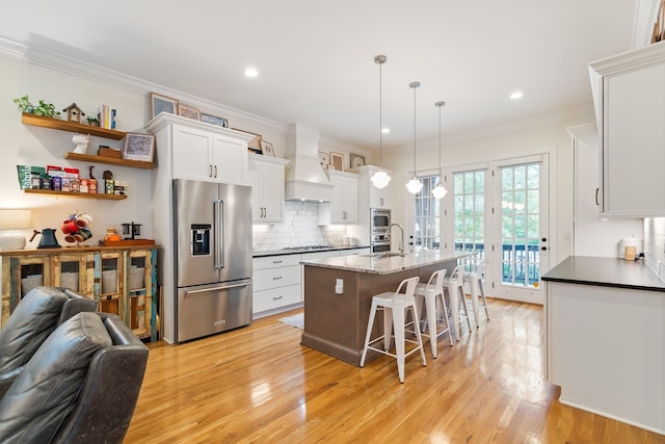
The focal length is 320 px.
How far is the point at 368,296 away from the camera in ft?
9.84

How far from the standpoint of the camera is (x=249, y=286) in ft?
13.1

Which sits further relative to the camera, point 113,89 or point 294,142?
point 294,142

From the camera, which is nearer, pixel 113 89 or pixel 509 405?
pixel 509 405

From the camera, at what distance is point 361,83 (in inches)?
149

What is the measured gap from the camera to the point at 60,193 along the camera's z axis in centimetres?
307

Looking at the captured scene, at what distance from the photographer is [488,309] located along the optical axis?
15.4 ft

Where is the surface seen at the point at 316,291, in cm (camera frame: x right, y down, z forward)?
(-17, 72, 329)

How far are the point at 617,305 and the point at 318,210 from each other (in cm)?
453

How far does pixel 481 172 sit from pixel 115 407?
5788mm

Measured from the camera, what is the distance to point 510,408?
7.18 ft

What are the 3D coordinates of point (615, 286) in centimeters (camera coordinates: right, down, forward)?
(181, 41, 204)

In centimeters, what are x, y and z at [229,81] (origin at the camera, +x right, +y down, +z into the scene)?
(-122, -165, 374)

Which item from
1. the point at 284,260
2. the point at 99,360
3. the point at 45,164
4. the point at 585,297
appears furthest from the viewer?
the point at 284,260

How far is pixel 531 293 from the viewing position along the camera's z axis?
16.4 ft

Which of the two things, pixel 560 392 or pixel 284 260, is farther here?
pixel 284 260

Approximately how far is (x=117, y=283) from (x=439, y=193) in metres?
3.96

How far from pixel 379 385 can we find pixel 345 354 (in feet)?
1.70

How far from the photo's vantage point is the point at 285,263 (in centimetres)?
464

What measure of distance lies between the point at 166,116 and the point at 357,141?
3.77 metres

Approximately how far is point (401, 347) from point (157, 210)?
3.06 meters

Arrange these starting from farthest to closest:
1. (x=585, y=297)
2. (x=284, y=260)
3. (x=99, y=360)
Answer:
(x=284, y=260), (x=585, y=297), (x=99, y=360)

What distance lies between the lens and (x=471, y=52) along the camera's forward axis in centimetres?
312
